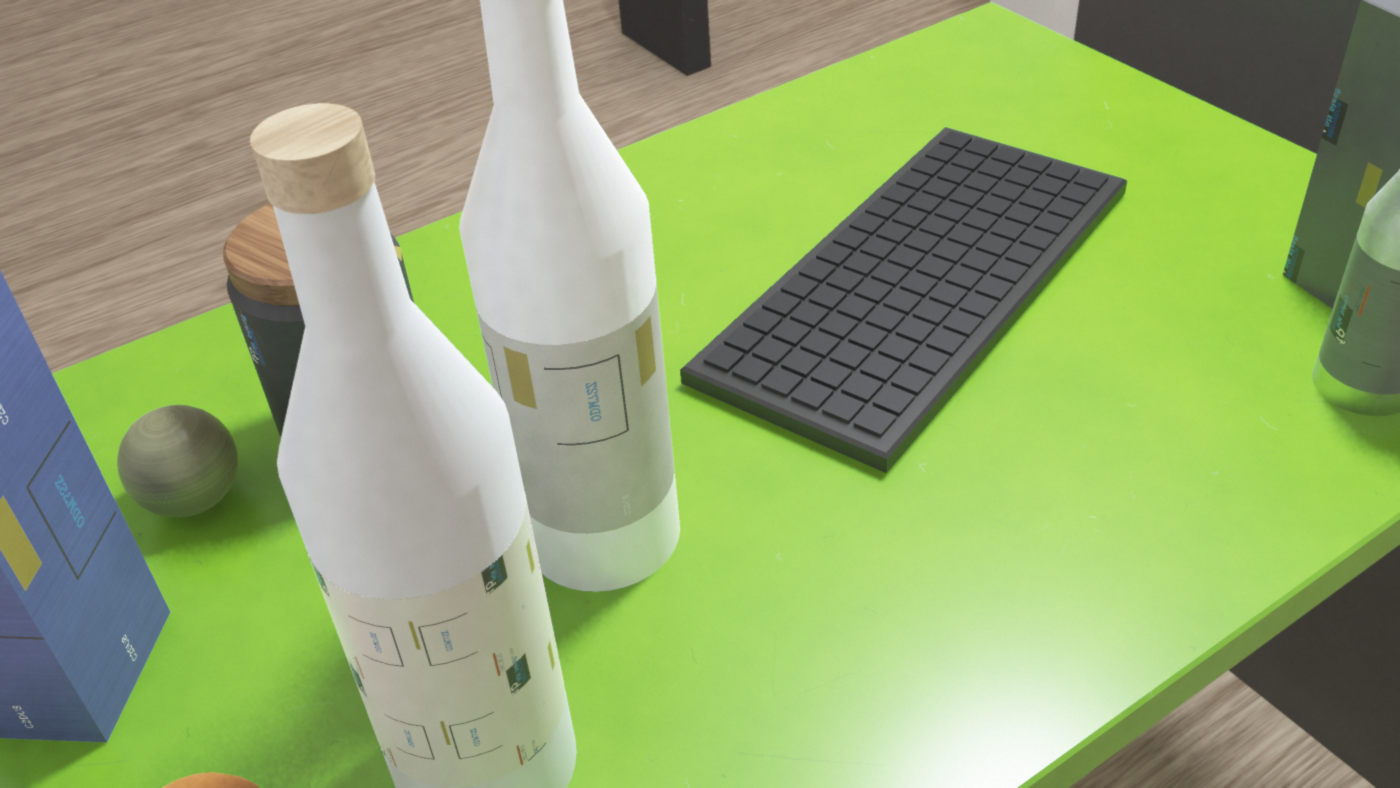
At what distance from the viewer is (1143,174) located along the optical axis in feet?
2.839

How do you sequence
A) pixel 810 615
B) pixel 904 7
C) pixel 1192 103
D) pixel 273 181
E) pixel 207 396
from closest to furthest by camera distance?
pixel 273 181
pixel 810 615
pixel 207 396
pixel 1192 103
pixel 904 7

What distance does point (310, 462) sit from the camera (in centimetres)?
40.8

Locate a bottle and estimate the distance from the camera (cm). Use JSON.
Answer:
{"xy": [408, 489], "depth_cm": 40.6}

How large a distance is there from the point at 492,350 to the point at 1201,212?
1.634ft

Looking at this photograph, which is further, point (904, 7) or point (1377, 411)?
point (904, 7)

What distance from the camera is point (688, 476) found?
2.229 feet

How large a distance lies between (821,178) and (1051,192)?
0.495 feet

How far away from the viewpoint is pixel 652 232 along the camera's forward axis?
0.847m

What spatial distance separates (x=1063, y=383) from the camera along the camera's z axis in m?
0.716

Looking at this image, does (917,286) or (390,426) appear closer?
(390,426)

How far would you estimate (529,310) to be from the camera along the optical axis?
516mm

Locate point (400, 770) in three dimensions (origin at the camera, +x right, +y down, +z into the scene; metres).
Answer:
(-0.115, 0.145, 0.510)

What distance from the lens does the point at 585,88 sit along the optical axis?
235.3 cm

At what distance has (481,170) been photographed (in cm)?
50.5

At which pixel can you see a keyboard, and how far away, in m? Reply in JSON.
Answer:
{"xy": [905, 295], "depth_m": 0.755}

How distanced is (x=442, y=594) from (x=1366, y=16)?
0.541m

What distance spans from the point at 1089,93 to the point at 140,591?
70.4cm

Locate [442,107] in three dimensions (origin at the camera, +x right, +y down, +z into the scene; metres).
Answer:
(-0.453, -0.504, 2.330)
